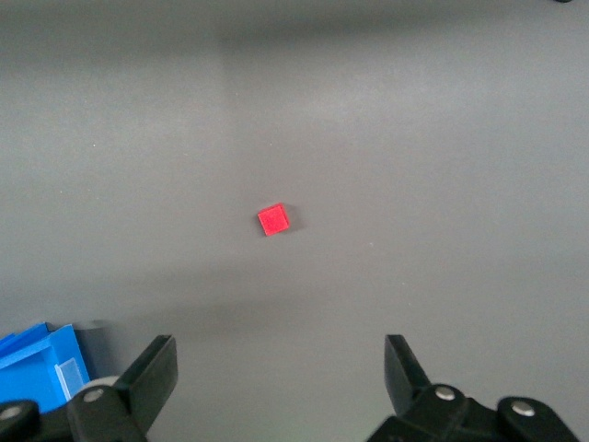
Exceeds 0.017 meters in width: the red cube?
yes
The red cube is how far from the camera?
0.55 meters
